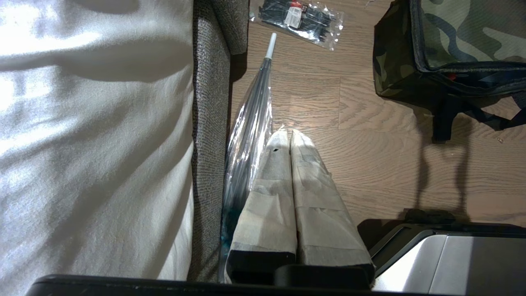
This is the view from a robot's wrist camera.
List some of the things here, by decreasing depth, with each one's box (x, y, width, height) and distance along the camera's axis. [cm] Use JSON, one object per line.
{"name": "clear plastic packet", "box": [249, 0, 95, 51], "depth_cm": 65.5}
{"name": "clear plastic umbrella", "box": [218, 33, 58, 249], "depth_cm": 62.8}
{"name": "camouflage bag", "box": [373, 0, 153, 141], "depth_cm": 47.3}
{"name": "gray fabric sofa", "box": [188, 0, 60, 282], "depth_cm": 41.0}
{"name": "white blanket", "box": [0, 0, 193, 296], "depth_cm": 14.7}

